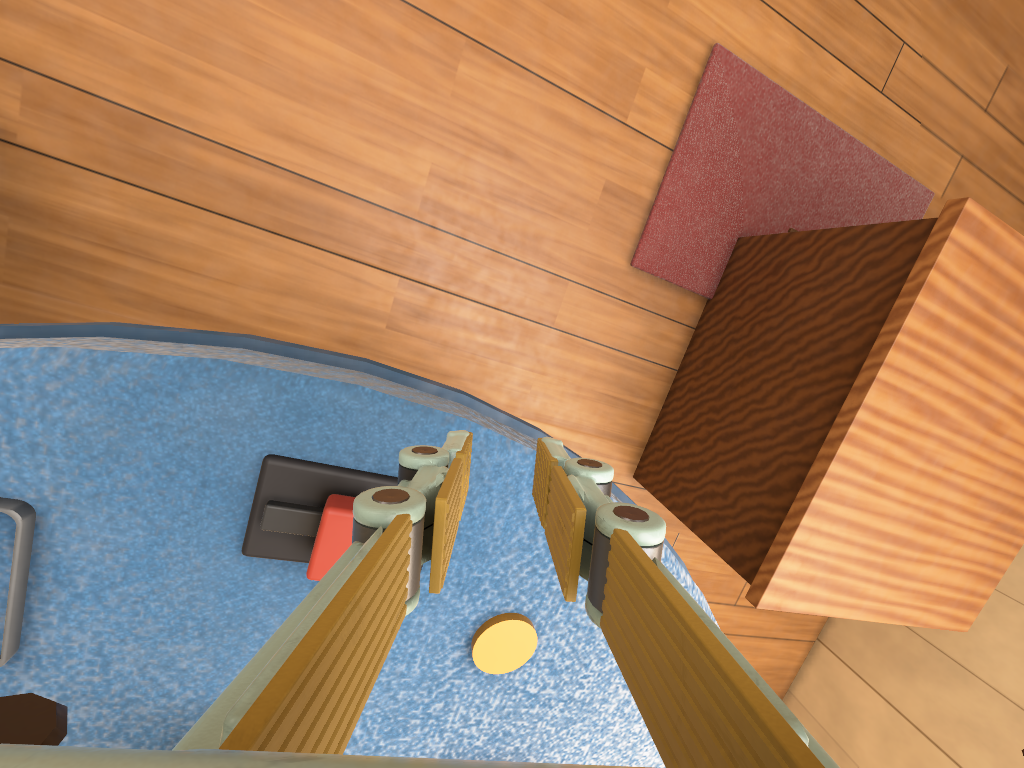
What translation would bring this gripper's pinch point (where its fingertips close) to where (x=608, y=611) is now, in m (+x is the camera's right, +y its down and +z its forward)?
(0.031, 0.018, -0.082)

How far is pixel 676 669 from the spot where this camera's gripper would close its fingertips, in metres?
0.12

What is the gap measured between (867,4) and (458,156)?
1.16 metres

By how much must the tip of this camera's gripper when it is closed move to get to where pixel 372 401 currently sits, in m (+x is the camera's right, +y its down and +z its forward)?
(-0.095, -0.034, 0.089)

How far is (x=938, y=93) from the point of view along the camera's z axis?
1171mm

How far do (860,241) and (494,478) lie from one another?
93.6 cm

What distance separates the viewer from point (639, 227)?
105.6 cm

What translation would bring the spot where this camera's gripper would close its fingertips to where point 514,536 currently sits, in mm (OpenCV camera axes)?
(6, 84, 146)

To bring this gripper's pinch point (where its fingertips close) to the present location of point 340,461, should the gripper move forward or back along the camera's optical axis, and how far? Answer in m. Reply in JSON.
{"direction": "forward", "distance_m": 0.093}

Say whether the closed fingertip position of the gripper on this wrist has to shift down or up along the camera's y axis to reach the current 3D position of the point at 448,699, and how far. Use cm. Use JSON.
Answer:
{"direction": "down", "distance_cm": 24.6}

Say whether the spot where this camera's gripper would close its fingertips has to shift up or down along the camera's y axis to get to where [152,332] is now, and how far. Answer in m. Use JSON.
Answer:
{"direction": "up", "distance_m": 0.082}

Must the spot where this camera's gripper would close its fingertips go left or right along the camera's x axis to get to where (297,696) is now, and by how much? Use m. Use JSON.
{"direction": "left", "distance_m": 0.026}

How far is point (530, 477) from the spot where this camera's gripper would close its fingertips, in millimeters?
140

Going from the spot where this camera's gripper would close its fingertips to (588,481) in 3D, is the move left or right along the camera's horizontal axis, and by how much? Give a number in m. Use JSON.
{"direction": "right", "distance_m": 0.034}

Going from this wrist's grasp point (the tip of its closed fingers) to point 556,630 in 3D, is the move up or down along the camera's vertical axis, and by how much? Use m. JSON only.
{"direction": "down", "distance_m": 0.188}

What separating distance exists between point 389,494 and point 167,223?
1018 mm

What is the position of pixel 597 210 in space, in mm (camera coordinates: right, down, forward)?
(217, -440, 1017)

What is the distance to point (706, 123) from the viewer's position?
1008 mm

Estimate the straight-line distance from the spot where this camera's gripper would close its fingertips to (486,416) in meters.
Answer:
0.16

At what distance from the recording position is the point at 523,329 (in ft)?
3.45
